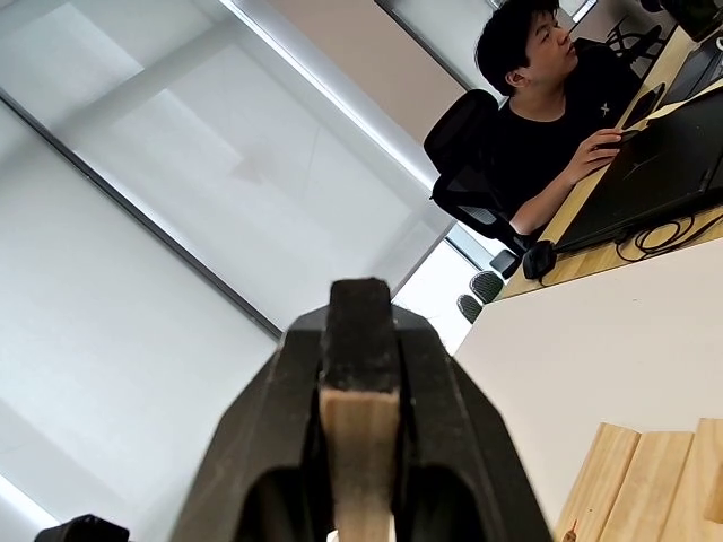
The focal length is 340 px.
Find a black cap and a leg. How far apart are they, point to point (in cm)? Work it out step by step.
Black cap: pixel (359, 328), depth: about 7.5 cm
Leg: pixel (359, 451), depth: about 6.6 cm
Difference across the image: about 2.3 cm
Depth difference = 7.5 - 6.6 = 0.9 cm
Straight-line distance = sqrt(difference across the image^2 + depth difference^2) = sqrt(2.3^2 + 0.9^2) = 2.5 cm
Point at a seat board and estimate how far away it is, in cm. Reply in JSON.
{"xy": [644, 474], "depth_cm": 24.2}
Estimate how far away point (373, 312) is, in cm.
7.8
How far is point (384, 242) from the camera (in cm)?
179.7
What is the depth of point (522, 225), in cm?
100.2
